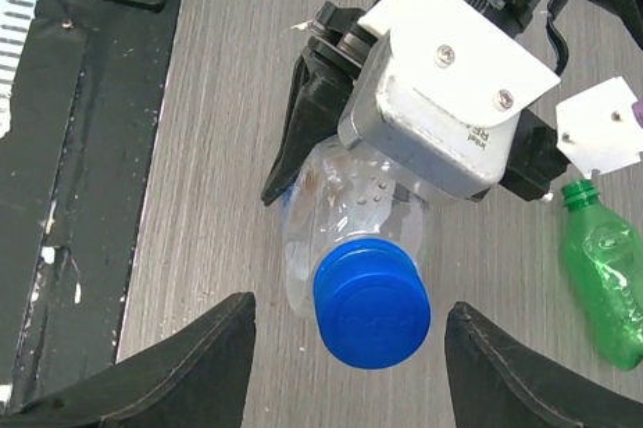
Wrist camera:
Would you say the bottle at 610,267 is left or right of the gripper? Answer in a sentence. Horizontally, the bottle at 610,267 is offset from the gripper to the right.
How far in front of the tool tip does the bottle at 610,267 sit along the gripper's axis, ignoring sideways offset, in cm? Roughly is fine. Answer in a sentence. The approach depth from the fingertips to the bottle at 610,267 is about 18 cm.
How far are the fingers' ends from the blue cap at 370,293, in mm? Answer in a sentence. Right now, the blue cap at 370,293 is 13 mm from the gripper tips.
